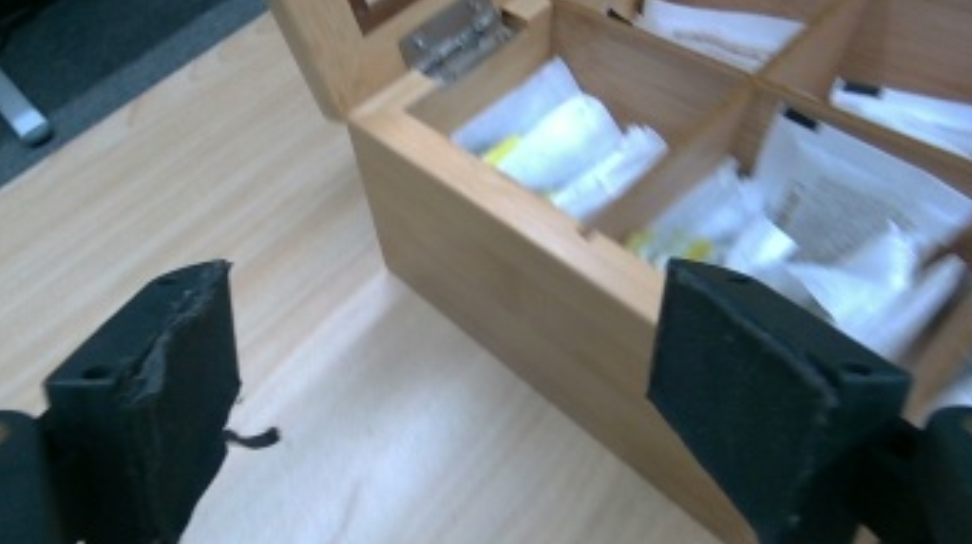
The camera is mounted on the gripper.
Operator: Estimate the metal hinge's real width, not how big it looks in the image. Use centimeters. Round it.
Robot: 2 centimetres
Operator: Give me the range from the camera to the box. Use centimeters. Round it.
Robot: 16 centimetres
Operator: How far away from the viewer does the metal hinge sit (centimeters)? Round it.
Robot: 19 centimetres
